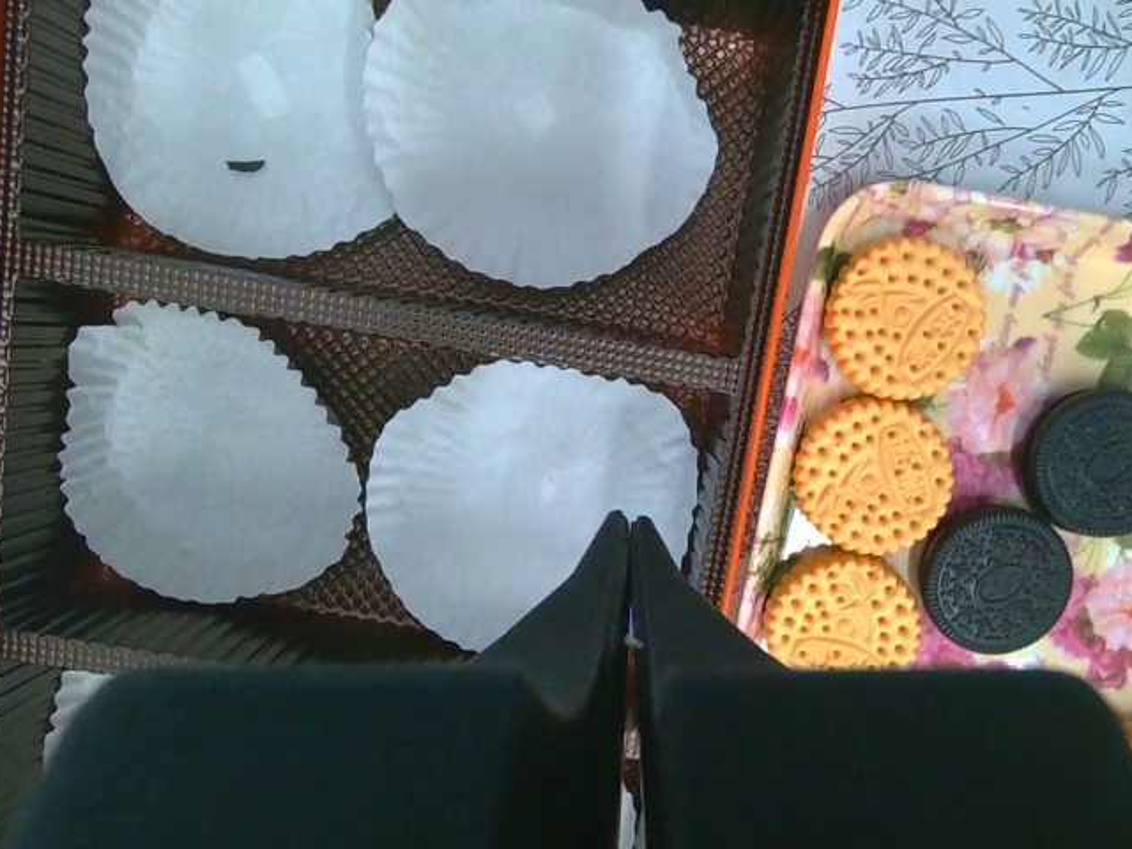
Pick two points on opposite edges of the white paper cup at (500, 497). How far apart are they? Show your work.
Real size ≈ 10.2 cm
Endpoints: (377, 555), (680, 414)
Apparent size = √((680 − 377)² + (555 − 414)²) = 334 px
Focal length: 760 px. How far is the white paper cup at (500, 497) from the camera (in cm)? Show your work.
Distance = focal length × real size ÷ apparent size = 760 × 10.2 ÷ 334 = 23.2 cm
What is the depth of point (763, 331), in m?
0.189
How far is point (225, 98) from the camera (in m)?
0.223
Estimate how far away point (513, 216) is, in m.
0.225
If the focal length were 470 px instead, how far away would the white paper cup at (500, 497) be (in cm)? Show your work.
Distance = focal length × real size ÷ apparent size = 470 × 10.2 ÷ 334 = 14.4 cm
